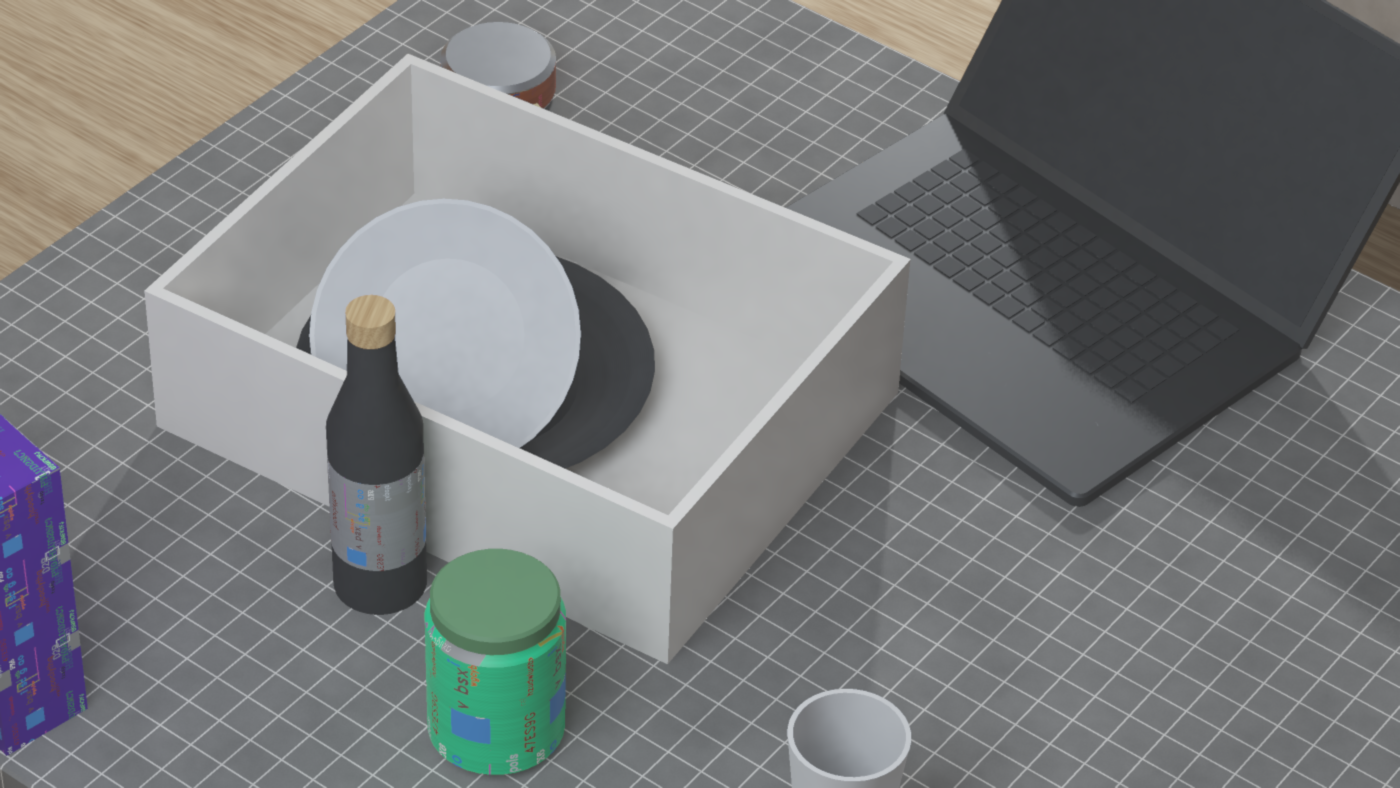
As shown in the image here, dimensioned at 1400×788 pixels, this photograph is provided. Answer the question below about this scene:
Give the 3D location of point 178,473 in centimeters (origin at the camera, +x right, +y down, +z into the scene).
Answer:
(-34.4, 5.2, 246.8)

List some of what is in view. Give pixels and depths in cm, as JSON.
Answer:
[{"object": "jar", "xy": [495, 661], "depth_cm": 221.1}, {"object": "plate", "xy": [461, 313], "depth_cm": 246.9}]

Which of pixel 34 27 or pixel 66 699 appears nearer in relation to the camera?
pixel 66 699

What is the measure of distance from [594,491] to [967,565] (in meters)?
0.277

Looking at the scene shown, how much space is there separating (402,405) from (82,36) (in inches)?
64.88

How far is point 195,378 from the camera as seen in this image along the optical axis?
2445 millimetres

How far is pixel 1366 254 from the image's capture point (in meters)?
3.637

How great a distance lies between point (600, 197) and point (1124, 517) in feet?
1.395

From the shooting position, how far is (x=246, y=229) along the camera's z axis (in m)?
2.488

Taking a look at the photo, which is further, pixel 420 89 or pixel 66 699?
pixel 420 89

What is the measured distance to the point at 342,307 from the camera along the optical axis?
2461 mm

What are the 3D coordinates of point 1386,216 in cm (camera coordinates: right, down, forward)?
(67.4, -17.4, 368.0)

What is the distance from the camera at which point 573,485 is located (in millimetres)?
2301

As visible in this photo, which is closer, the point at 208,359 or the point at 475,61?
the point at 208,359

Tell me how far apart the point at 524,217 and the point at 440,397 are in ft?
0.697

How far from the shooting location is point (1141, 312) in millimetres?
2599

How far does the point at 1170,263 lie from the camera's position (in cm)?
263.8

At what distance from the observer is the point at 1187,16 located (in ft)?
8.663
